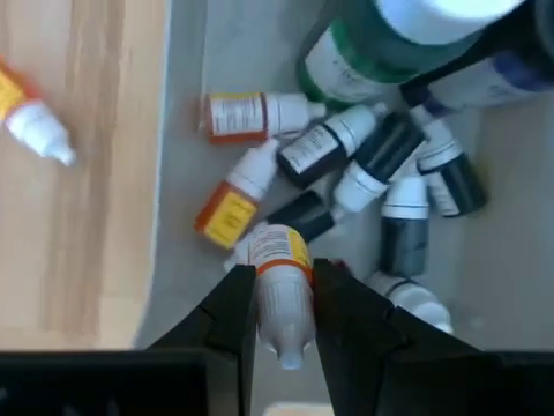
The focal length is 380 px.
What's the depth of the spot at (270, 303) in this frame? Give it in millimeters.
95 mm
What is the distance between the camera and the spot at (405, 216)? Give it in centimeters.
15.5 cm
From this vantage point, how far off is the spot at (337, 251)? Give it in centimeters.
17.1 cm
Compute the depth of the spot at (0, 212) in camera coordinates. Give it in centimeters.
15.7 cm
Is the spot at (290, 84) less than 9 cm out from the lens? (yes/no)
no
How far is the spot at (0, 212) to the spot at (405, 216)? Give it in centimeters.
17.6 cm
